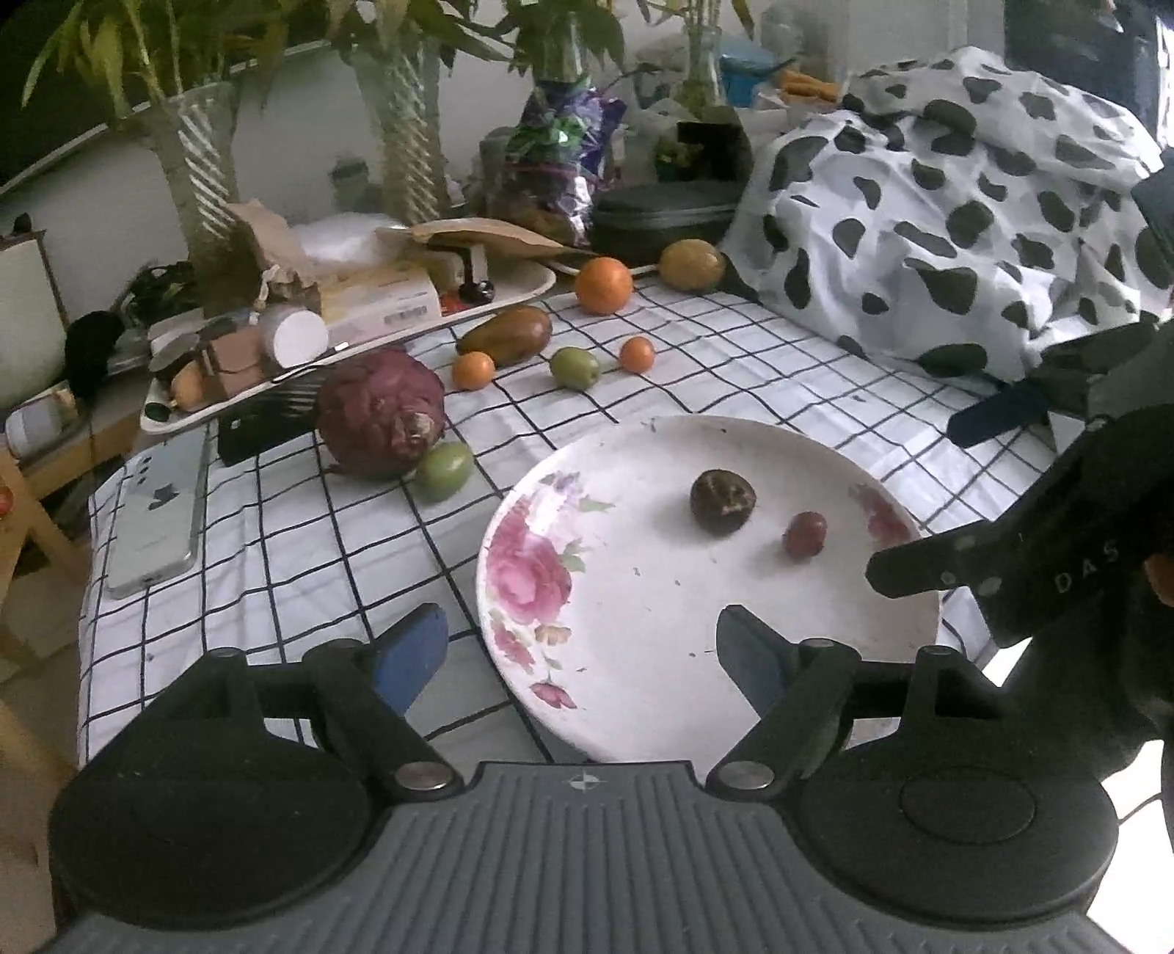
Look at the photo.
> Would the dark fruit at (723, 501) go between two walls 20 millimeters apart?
No.
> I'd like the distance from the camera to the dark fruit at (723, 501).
258 millimeters.
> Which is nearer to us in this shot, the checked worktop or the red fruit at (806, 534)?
The red fruit.
